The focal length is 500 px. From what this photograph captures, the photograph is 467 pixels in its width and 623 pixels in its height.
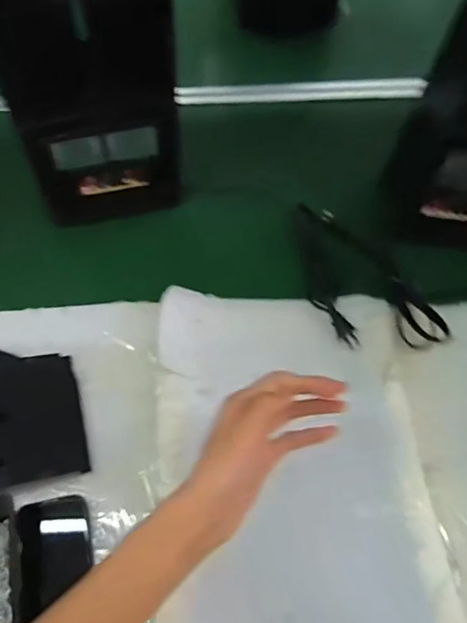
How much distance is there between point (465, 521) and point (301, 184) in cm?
44.5

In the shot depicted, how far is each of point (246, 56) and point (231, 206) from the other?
58.5 centimetres

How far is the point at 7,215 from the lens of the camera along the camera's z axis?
0.71m

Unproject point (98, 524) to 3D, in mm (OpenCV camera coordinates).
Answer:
(-142, 218, 520)

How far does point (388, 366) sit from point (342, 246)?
17.6 centimetres

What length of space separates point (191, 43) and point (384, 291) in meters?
0.83

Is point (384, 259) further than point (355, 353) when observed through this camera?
Yes

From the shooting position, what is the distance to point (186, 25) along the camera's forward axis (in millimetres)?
1109

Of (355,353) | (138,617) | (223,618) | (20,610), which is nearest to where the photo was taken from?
(138,617)

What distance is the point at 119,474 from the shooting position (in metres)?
0.55

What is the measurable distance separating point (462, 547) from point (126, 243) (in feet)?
1.79

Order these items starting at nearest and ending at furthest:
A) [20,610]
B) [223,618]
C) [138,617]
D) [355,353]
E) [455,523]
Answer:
[138,617] < [20,610] < [223,618] < [455,523] < [355,353]

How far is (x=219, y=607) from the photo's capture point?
19.17 inches

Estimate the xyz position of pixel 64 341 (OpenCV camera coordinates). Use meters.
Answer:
(-0.216, 0.036, 0.615)

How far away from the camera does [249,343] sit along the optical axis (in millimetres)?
614

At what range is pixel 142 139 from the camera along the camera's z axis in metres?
0.64

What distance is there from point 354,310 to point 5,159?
53.3 centimetres

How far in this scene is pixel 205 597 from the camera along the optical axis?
0.49 metres

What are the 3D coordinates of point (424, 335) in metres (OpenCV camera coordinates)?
(0.219, 0.025, 0.624)

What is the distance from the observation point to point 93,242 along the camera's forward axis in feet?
2.40

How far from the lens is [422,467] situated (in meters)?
0.57

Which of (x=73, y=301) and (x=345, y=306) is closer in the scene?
(x=345, y=306)

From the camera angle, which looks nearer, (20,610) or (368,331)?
(20,610)
